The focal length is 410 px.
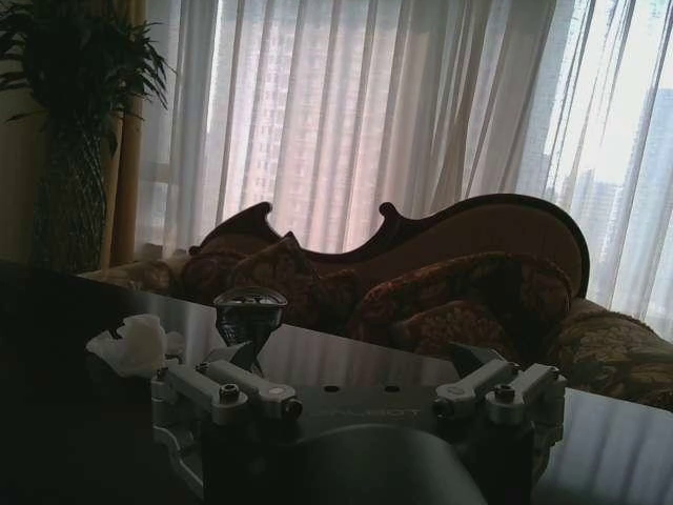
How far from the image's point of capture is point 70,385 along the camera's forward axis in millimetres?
331

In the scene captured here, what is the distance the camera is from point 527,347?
127.3 cm

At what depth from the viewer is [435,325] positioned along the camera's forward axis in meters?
1.293

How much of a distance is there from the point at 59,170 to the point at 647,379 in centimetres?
225.5

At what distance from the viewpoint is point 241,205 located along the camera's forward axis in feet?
8.168

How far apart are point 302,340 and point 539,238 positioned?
1318 millimetres

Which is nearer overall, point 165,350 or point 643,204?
point 165,350

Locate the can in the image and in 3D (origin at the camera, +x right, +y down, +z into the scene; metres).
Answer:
(249, 312), at (-0.057, 0.040, 0.284)

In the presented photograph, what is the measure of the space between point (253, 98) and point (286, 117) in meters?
0.232

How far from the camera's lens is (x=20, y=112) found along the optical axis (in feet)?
7.817

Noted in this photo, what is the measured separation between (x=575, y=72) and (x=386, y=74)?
3.077ft

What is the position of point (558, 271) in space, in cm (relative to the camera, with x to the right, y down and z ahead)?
(75.2, 5.6, 136.0)

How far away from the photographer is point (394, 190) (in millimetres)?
2281

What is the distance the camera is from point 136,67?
1.946 m

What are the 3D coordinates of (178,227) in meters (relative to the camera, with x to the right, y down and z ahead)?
(-0.985, -0.175, 2.616)

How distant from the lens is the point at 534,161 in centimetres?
211.8

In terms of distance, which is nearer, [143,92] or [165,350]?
[165,350]

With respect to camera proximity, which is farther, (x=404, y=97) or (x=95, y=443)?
(x=404, y=97)
